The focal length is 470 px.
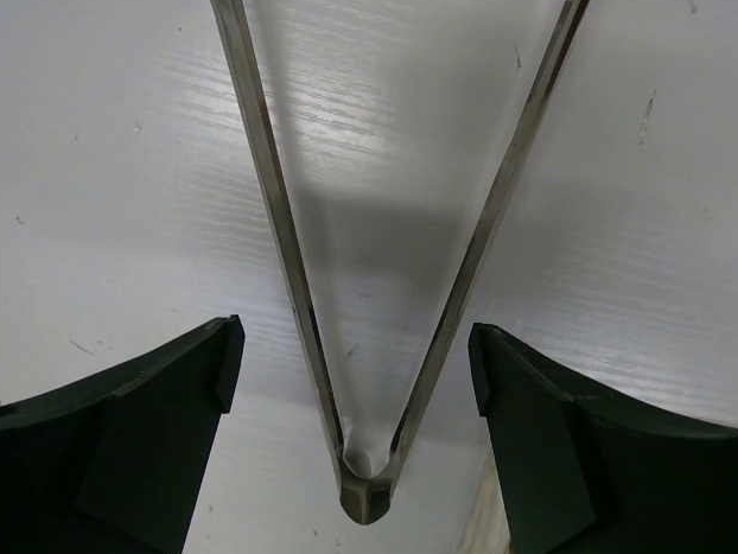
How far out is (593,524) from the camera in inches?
2.82

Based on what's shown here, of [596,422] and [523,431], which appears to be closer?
[596,422]

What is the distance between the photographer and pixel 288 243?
0.175 m

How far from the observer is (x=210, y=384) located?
13.2 cm

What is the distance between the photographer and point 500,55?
0.149 meters

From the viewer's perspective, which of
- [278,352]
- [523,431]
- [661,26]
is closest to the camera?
[523,431]

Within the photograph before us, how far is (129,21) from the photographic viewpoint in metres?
0.156

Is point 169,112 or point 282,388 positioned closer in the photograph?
point 169,112

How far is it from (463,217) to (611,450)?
0.360ft

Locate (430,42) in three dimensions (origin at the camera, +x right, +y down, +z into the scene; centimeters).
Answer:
(2.0, -7.5, 14.9)

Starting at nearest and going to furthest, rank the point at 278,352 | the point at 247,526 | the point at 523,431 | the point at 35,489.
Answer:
the point at 35,489
the point at 523,431
the point at 278,352
the point at 247,526

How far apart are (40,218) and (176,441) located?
125 millimetres

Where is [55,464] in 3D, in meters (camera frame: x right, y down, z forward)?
(-0.047, 0.028, 0.069)

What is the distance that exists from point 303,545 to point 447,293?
0.471 feet

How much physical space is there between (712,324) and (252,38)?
0.192 meters

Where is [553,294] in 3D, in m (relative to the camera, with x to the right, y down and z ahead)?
(0.068, 0.007, 0.171)

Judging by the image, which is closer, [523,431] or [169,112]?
[523,431]

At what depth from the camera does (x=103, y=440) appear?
8.1cm

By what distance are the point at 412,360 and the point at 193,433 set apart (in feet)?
0.296

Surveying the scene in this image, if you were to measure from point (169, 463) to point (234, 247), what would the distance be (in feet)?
0.292

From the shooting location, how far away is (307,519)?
0.705 feet

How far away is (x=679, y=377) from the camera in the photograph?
0.578ft

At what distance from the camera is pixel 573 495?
0.078 meters
